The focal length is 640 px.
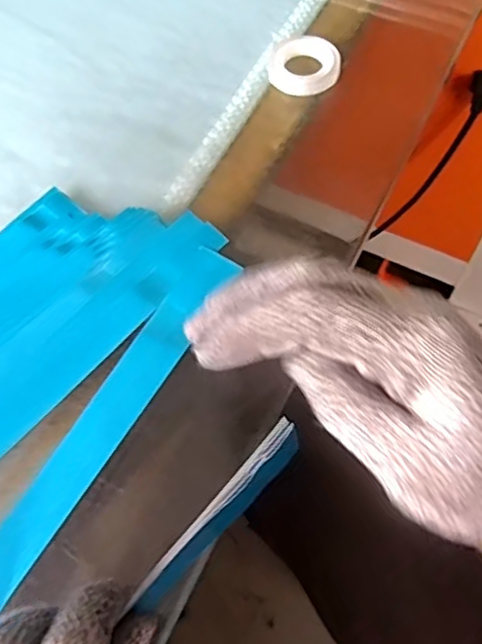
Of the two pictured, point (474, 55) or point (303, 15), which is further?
point (474, 55)

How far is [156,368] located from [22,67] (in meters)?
0.231

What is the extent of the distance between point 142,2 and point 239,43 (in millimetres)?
78

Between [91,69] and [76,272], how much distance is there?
0.508 ft

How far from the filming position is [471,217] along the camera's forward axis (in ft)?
2.862

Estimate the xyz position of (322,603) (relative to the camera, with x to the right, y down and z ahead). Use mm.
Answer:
(69, 236, 569)

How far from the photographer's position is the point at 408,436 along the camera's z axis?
0.221 m

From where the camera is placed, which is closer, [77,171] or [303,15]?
[77,171]

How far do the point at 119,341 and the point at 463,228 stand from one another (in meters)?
0.712

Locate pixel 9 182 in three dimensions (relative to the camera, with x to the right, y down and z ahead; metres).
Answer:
(-0.133, -0.080, 0.359)

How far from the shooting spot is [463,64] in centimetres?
66.0

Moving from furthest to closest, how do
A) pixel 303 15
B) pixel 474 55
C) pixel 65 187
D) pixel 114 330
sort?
pixel 474 55 > pixel 303 15 > pixel 65 187 > pixel 114 330

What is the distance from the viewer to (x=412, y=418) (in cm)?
22.3

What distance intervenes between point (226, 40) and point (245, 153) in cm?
9.3

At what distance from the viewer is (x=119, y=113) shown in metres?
0.377

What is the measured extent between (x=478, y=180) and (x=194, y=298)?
0.610m

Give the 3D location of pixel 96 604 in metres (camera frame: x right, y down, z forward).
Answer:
(-0.048, 0.093, 0.223)

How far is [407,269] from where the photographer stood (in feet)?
3.511

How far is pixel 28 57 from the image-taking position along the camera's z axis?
0.399 meters

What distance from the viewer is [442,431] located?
216mm

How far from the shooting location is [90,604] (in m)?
0.222

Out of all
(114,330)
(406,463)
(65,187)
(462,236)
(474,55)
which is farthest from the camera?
(462,236)

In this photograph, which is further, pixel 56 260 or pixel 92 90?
pixel 92 90
